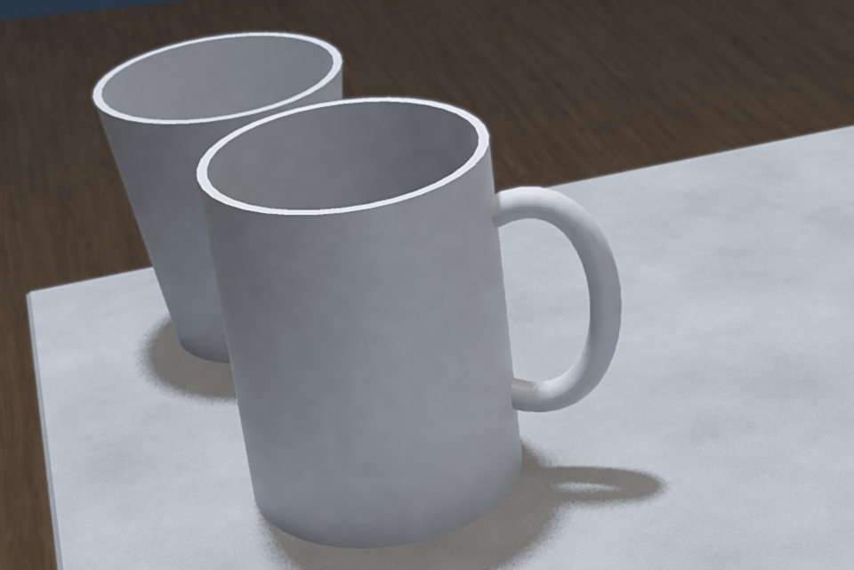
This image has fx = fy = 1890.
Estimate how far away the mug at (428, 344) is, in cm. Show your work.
Physical size ≈ 14.0 cm
Edge pixels: (384, 98), (461, 527)
Size in pixels = sqrt((461 - 384)^2 + (527 - 98)^2) = 436 px
Depth = focal length * physical size / size in pixels = 1890 * 14.0 / 436 = 60.7 cm
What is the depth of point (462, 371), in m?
0.576
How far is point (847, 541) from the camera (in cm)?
56.7
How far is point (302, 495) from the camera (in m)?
0.591
